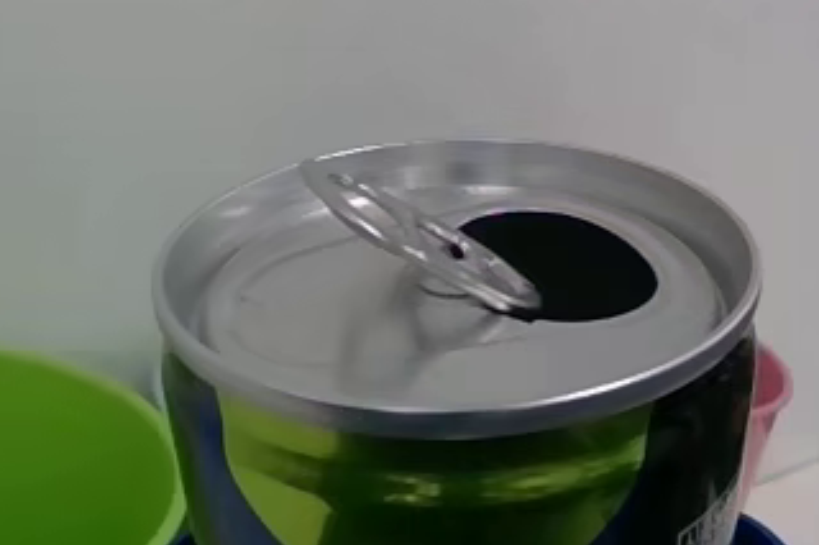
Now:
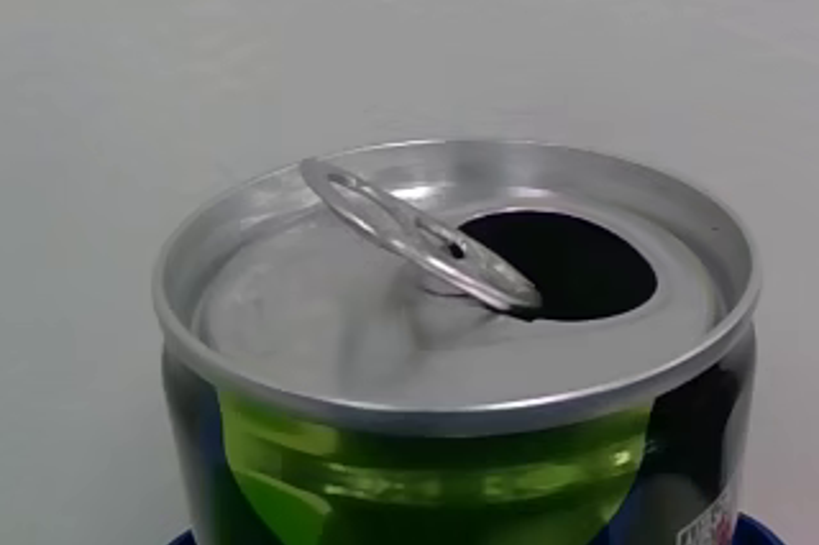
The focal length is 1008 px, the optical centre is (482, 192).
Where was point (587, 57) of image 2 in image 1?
out of view
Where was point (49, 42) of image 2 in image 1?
out of view
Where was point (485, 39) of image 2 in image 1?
out of view
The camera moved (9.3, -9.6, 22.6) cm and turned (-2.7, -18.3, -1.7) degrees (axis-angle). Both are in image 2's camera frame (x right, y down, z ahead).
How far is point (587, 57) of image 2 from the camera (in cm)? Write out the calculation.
Same point in image 1: out of view, so can't triangulate
Estimated depth ≈ 20.7 cm
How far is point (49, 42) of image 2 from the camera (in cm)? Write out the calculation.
Same point in image 1: out of view, so can't triangulate
Estimated depth ≈ 16.8 cm
